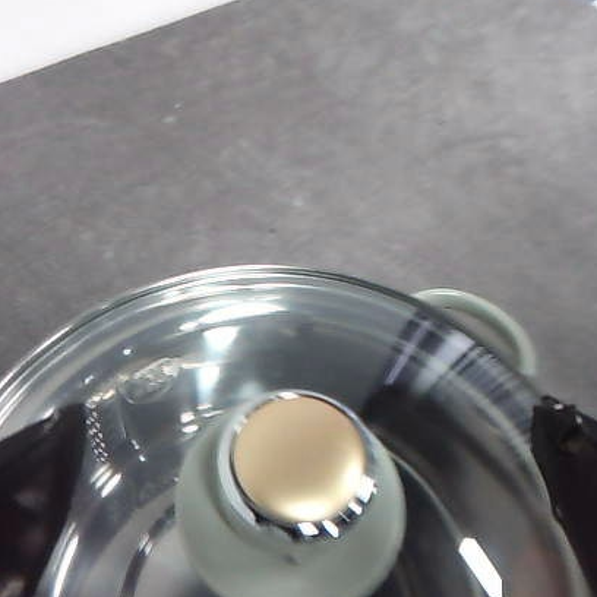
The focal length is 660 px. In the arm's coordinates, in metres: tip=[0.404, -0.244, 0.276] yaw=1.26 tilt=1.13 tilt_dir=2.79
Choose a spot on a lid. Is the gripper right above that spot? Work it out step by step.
Lid: pixel (309, 466)
Where the gripper would land: (287, 593)
Error right in the picture ≈ 0.005 m
Error up in the picture ≈ 0.026 m
Picture right, in the arm's axes = (cos(yaw), sin(yaw)) = (cos(1.26), sin(1.26)) = (0.306, 0.952)
Picture up, in the arm's axes = (-sin(yaw), cos(yaw)) = (-0.952, 0.306)
Move = error right × picture right + error up × picture up = 0.005 × (0.306, 0.952) + 0.026 × (-0.952, 0.306) = (-0.023, 0.013) m
New position = tip + move = (0.404, -0.244) + (-0.023, 0.013) = (0.381, -0.231) m
Distance to move = √((-0.023)² + 0.013²) = 0.026 m
Lined up (within 0.02 m)? 0.026 ≥ 0.02, so no
